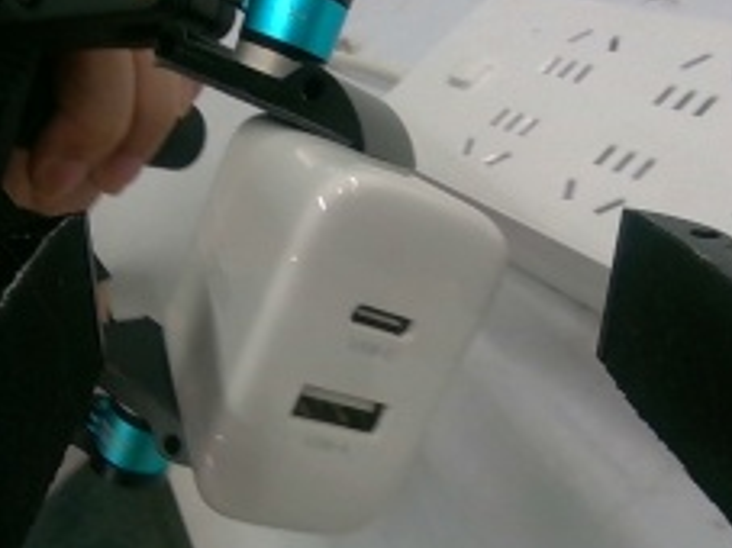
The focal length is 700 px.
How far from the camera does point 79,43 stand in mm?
134

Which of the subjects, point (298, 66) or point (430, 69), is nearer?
point (298, 66)

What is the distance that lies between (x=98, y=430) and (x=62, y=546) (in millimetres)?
294

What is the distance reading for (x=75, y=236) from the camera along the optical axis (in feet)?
0.33

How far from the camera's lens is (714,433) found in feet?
0.31

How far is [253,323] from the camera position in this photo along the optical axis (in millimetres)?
110

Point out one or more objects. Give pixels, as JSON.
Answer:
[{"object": "charger", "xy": [340, 327]}]

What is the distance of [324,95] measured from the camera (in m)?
0.12

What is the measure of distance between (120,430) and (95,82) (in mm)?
85

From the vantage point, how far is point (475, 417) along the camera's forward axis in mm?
207

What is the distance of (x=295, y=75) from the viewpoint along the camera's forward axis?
12.2 centimetres

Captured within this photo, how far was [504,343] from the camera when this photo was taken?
0.22 metres

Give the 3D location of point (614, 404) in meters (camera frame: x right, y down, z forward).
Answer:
(0.065, 0.035, 0.193)

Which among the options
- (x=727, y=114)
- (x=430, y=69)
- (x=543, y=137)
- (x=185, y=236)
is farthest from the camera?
(x=185, y=236)

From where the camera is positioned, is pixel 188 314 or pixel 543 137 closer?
pixel 188 314

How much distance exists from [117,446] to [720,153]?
0.539ft

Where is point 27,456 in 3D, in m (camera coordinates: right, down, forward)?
(-0.042, 0.022, 0.082)

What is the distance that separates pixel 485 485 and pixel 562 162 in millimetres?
96
